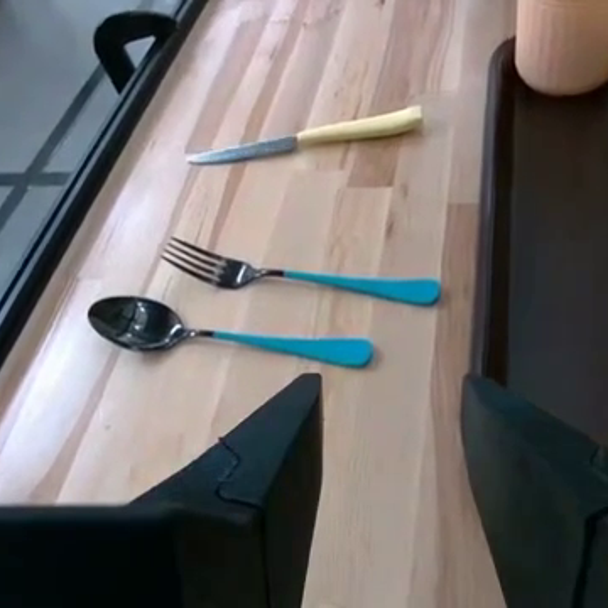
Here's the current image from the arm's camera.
> Should the end effector go left or right so it's aligned with the spoon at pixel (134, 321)?
a) left
b) right
a) left
> how much distance between gripper fingers and the fork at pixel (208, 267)
a) 675 millimeters
b) 327 millimeters
b) 327 millimeters
> Still short of the spoon after the jaws advance 630 millimeters straight ahead?
a) Yes
b) No
b) No
